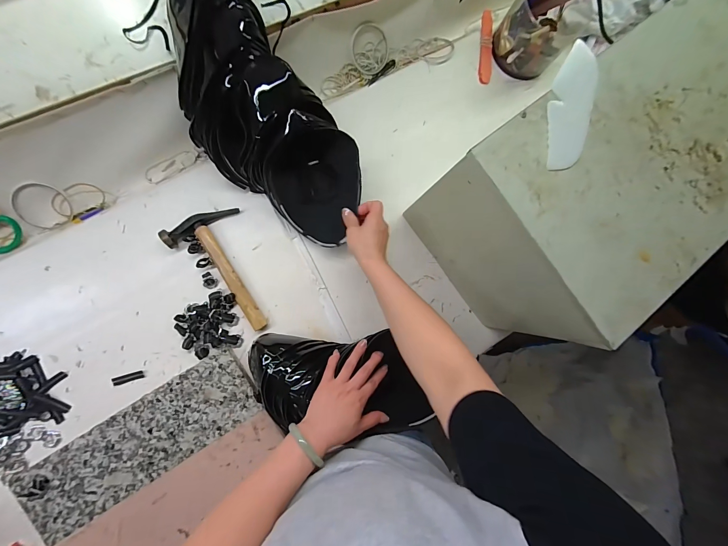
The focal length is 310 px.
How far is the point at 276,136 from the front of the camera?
0.504 m

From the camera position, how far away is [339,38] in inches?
23.92

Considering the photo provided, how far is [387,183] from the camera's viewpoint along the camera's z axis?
2.108 feet

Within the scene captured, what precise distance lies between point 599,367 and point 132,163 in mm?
1847

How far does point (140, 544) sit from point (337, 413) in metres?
0.412

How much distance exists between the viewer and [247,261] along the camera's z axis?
1.940ft

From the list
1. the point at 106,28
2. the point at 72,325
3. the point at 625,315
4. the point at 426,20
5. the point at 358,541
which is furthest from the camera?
the point at 426,20

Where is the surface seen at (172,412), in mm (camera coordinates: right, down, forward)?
(-329, 240, 530)

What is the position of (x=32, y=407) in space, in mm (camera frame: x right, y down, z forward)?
(-553, 225, 516)

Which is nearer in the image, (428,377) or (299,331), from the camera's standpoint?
(428,377)

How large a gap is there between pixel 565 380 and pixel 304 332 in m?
1.395

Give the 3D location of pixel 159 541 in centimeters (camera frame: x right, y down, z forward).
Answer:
(-34.0, 44.6, 51.4)

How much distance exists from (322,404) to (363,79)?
654 mm

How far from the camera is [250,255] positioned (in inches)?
23.31

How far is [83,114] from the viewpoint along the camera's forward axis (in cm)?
50.4

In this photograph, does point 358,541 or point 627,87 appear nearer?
point 358,541

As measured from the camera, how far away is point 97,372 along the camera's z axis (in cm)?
53.7

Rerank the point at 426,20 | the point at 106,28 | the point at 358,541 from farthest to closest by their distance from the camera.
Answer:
the point at 426,20 > the point at 106,28 > the point at 358,541

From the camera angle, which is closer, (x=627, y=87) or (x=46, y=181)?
(x=627, y=87)

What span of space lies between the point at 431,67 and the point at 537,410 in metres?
1.473

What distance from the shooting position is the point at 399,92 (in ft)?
2.160

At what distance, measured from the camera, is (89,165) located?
0.555m

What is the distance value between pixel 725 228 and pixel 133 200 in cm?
90.9
